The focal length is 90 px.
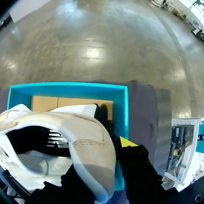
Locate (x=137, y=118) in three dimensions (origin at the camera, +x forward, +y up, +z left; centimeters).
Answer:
(33.8, -6.6, -14.5)

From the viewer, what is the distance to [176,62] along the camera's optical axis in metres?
1.48

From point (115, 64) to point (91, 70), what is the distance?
1.241 feet

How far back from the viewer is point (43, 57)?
3.787 ft

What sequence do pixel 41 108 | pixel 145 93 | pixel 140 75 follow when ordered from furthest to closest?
pixel 140 75
pixel 145 93
pixel 41 108

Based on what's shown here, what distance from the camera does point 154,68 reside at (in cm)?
135.0

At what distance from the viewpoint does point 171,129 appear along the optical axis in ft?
1.16

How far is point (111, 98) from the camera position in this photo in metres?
0.30

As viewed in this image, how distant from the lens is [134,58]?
52.23 inches

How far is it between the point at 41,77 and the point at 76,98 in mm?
1208

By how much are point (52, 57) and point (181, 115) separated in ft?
8.66

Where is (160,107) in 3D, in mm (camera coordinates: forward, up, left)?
(361, -26, -274)

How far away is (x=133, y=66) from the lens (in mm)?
1300

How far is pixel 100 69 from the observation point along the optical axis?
1227 millimetres

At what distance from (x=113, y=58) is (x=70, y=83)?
50.81 inches

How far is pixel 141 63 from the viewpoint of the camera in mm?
1329

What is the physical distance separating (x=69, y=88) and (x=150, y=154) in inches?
16.67

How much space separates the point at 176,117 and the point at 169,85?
2.170 ft

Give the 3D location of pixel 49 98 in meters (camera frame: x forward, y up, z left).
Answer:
(0.313, 0.017, 0.208)

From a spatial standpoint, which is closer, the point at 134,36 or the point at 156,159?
the point at 156,159

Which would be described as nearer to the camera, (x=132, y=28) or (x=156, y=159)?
(x=156, y=159)

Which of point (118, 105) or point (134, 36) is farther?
point (134, 36)

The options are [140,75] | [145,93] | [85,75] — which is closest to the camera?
[145,93]
